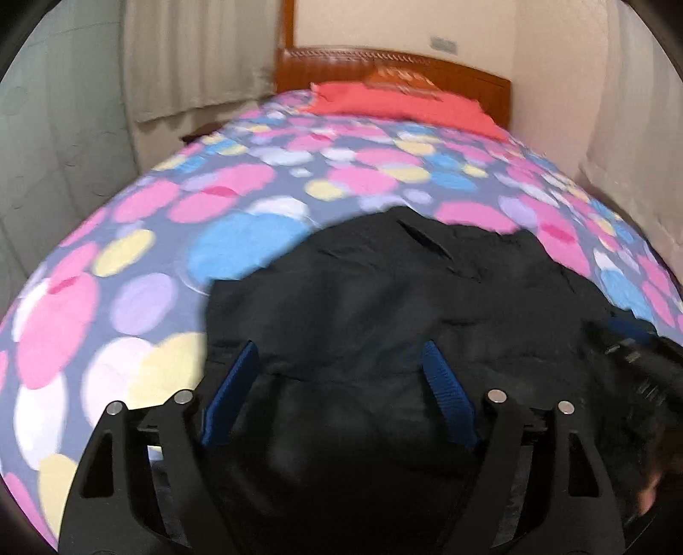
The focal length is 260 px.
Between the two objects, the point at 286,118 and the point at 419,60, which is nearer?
the point at 286,118

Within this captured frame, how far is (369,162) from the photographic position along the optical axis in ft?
1.621

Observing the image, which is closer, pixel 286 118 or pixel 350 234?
pixel 350 234

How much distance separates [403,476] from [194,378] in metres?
0.148

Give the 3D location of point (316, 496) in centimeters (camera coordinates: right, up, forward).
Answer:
(-1.2, -10.3, 9.1)

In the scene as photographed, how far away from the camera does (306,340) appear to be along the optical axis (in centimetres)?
14.6

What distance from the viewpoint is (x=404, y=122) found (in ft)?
2.983

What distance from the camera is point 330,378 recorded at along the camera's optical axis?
0.456ft

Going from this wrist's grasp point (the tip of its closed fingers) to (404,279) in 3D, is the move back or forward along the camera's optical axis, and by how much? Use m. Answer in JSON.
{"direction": "forward", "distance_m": 0.048}

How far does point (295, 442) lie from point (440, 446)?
0.073 metres

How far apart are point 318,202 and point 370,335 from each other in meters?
0.250

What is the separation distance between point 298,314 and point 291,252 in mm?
71

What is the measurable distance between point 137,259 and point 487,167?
73.3 cm

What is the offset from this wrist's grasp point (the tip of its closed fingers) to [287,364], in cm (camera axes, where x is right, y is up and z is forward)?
(-3.0, -1.4, 0.8)

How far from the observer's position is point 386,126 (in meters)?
0.812

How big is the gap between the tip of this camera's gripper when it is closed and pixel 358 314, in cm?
3.2

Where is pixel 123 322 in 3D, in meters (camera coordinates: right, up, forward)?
(-0.203, -0.043, 0.178)

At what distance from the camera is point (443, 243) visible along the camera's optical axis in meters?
0.223

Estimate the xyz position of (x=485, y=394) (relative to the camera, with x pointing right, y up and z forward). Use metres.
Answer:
(0.045, -0.037, 0.068)

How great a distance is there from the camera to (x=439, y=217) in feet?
1.132

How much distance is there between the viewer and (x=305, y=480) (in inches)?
3.78

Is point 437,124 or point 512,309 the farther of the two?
point 437,124

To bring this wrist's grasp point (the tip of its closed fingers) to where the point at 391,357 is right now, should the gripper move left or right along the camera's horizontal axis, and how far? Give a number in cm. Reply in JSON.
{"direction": "right", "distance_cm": 2.8}

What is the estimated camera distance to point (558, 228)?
13.98 inches

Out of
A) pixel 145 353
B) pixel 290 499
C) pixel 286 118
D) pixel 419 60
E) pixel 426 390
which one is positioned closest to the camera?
pixel 290 499

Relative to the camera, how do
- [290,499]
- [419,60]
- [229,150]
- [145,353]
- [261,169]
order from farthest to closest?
1. [419,60]
2. [229,150]
3. [261,169]
4. [145,353]
5. [290,499]

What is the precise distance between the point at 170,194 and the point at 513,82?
186.1 cm
